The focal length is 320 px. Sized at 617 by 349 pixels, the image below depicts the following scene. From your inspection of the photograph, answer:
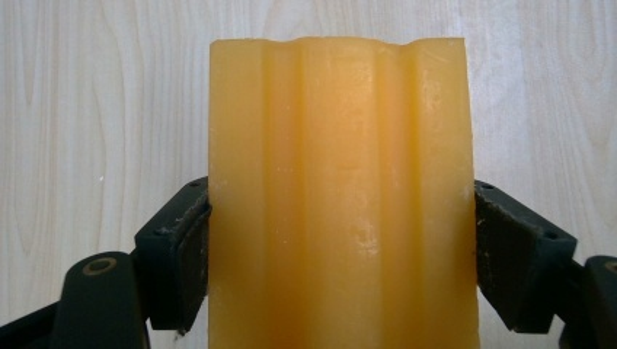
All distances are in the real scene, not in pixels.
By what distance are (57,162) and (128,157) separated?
0.052m

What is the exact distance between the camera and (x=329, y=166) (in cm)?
7.7

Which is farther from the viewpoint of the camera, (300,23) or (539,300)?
(300,23)

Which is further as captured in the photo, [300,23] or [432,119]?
[300,23]

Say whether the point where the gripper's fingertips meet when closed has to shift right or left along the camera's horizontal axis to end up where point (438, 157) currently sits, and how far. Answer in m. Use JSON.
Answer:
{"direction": "right", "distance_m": 0.023}

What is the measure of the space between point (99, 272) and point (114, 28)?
0.214m

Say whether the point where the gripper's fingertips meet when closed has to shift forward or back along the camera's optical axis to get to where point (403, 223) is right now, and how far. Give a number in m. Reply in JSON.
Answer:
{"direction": "back", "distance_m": 0.034}

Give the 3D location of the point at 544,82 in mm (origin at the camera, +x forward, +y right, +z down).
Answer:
(179, 135, -53)

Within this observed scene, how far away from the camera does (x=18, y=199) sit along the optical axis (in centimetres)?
21.2

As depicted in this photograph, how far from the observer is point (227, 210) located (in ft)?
0.263

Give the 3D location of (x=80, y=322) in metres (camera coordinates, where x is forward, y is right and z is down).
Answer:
(0.050, -0.036, 0.024)

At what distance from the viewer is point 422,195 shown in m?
0.079

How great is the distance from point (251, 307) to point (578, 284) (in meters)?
0.071

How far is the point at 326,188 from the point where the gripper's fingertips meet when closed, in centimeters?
3.7

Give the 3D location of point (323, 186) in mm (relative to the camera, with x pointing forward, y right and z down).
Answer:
(77, 4, 3)

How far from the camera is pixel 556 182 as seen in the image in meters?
0.175

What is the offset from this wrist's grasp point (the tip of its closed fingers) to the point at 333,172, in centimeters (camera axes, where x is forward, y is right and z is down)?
(-3.6, -0.3, -0.8)

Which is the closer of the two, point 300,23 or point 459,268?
point 459,268

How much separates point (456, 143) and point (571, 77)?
0.155m

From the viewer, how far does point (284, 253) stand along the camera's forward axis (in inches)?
3.10

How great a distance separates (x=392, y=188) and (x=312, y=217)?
21mm

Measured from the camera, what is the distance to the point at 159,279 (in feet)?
0.220

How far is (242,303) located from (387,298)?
36 millimetres

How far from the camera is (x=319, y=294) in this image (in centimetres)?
7.7

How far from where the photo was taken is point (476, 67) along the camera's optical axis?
0.603ft
